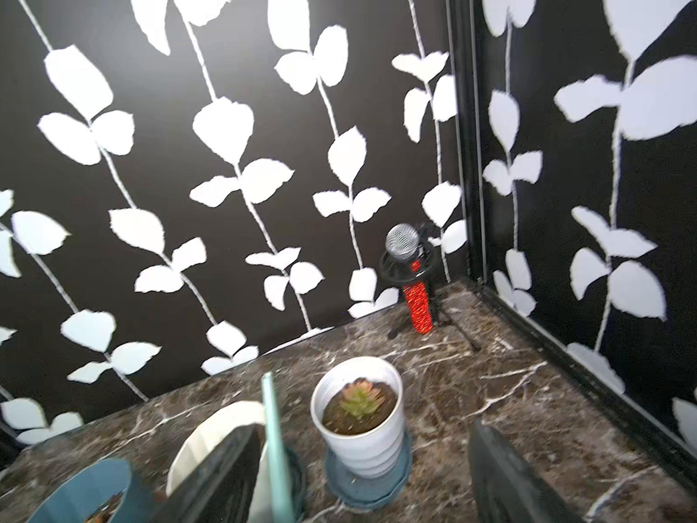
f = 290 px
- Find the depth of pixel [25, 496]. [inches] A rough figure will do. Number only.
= 23
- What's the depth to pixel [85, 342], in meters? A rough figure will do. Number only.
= 0.66
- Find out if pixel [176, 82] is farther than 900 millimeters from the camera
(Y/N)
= N.
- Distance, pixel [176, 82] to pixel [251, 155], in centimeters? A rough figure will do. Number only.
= 15
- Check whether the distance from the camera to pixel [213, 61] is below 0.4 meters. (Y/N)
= N.
